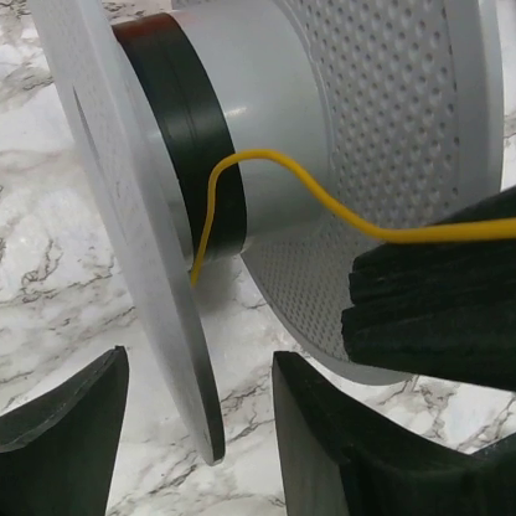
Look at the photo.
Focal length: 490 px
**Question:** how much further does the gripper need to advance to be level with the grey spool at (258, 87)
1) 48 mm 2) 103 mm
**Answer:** 1

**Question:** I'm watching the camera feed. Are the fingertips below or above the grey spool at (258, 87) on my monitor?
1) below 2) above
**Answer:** 1

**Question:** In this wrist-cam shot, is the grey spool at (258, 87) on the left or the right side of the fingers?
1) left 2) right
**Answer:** 2

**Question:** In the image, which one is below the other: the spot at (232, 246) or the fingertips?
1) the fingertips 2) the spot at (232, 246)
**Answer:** 1

